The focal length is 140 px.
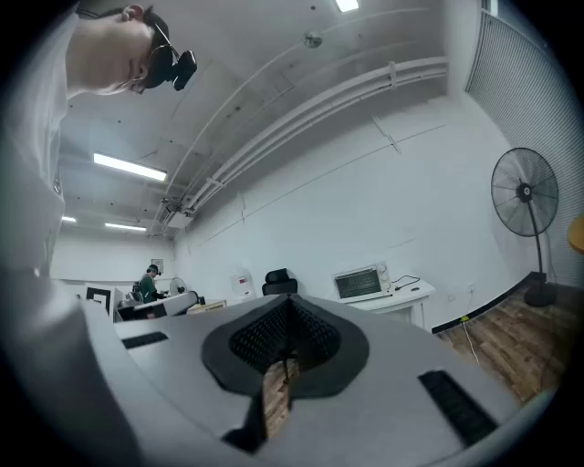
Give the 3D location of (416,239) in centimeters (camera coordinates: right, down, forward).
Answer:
(125.9, 11.4, 108.0)

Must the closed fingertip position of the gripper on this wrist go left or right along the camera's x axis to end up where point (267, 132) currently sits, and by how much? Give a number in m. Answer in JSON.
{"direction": "left", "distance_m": 0.270}

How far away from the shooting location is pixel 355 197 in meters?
1.46

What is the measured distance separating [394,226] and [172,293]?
17.233 feet

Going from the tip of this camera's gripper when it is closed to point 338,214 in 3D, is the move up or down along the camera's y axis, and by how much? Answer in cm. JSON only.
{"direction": "up", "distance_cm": 20.7}

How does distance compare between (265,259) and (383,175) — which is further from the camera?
(265,259)

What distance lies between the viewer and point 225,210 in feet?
8.94

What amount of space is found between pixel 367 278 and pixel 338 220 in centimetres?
76.1

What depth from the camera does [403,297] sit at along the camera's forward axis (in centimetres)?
67.2

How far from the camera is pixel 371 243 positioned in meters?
1.31

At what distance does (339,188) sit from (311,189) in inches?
14.66

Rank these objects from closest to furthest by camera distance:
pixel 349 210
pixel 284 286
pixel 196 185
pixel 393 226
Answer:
pixel 393 226 → pixel 349 210 → pixel 284 286 → pixel 196 185

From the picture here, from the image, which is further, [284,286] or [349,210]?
[284,286]

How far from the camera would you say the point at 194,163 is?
251.2cm

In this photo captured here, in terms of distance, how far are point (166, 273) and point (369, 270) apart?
611.6cm

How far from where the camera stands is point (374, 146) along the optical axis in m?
1.37

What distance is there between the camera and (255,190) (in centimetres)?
232.8

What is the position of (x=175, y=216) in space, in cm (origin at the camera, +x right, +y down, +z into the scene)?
(-288.4, -28.8, 288.6)

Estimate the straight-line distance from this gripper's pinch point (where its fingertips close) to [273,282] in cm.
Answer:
180.9

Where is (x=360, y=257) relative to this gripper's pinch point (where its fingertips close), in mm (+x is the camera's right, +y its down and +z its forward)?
(765, 264, 1248)

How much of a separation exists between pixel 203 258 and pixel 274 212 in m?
2.42

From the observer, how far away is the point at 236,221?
8.159 ft

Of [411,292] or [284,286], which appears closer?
[411,292]

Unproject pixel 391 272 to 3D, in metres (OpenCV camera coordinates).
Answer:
(1.024, 0.449, 1.174)

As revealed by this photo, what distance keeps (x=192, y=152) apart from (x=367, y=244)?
3407 millimetres

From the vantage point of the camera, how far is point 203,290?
293.9 centimetres

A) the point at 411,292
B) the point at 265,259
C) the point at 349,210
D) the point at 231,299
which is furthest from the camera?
the point at 231,299
